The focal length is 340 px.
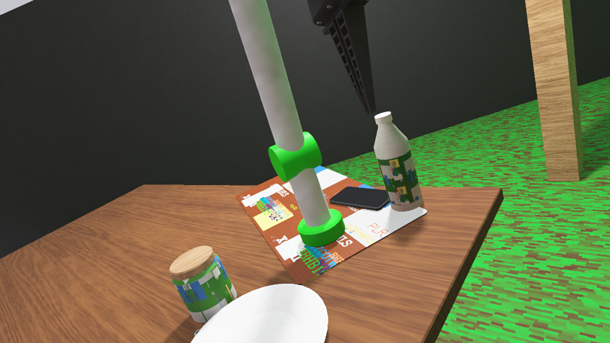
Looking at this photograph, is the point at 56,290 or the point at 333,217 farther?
the point at 56,290

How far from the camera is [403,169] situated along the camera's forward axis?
0.627m

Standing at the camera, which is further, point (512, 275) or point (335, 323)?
point (512, 275)

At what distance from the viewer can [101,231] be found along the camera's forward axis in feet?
4.146

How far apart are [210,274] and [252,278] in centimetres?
11.2

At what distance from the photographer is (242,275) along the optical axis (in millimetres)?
648

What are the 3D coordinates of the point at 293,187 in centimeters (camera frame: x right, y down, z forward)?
(-2.2, 3.0, 63.1)

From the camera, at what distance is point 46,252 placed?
4.092ft

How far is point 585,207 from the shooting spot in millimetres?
1749

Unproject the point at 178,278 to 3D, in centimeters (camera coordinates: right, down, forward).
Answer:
(-19.5, 16.5, 52.6)

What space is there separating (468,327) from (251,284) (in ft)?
3.689

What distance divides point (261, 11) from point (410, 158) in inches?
14.09

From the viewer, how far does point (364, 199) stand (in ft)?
2.437

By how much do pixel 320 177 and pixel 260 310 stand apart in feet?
1.670

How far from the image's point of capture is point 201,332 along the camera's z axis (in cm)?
51.2

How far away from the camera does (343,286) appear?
20.54 inches
